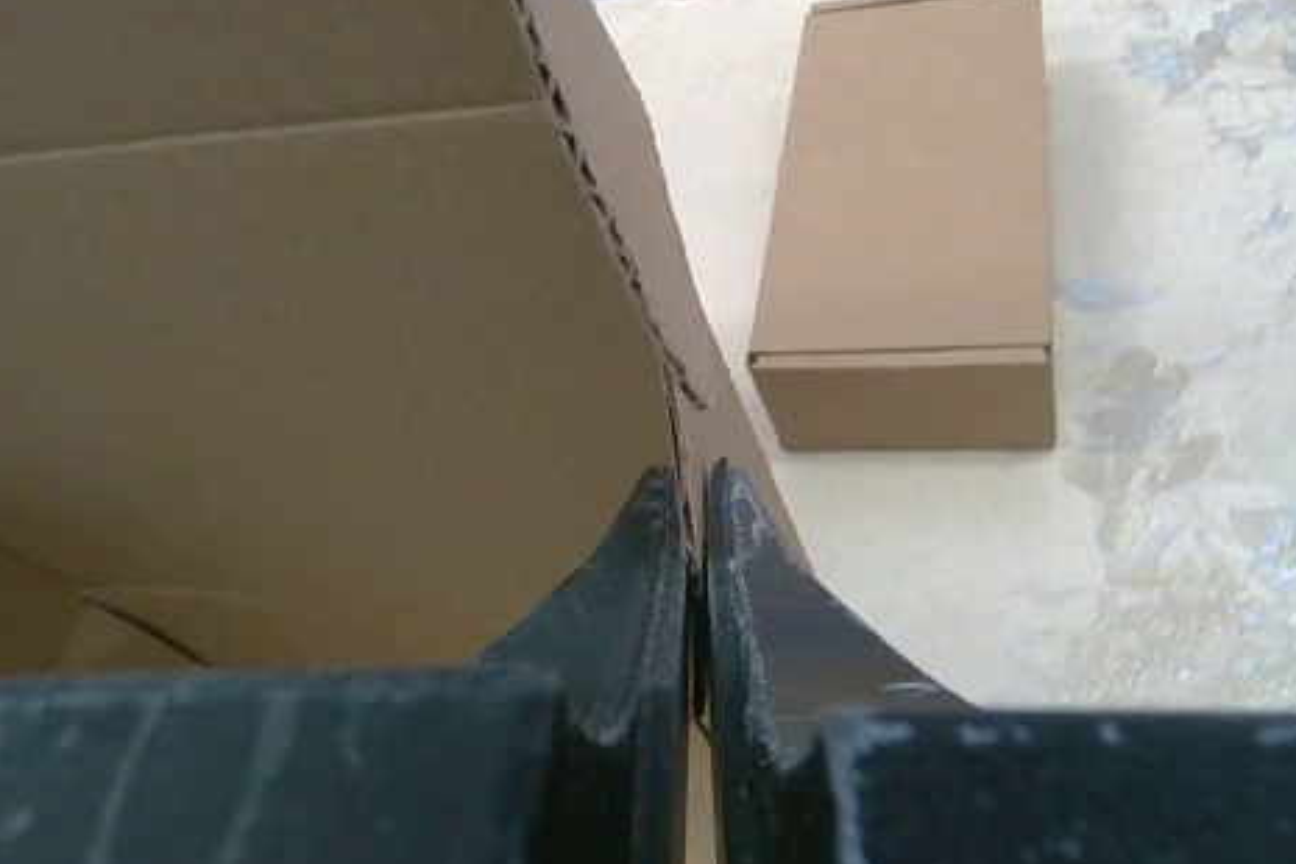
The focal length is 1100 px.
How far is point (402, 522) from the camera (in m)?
0.25
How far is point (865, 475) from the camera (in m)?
0.37
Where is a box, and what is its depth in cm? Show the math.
Location: (904, 282)
Edge pixels: (772, 219), (1045, 212)
Span in pixels = sqrt((1045 - 772)**2 + (219 - 212)**2) = 273 px
Actual span ~ 8.9 cm
Distance from the camera = focal length * actual span / span in pixels = 1100 * 8.9 / 273 = 35.9 cm
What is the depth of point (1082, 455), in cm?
34.9
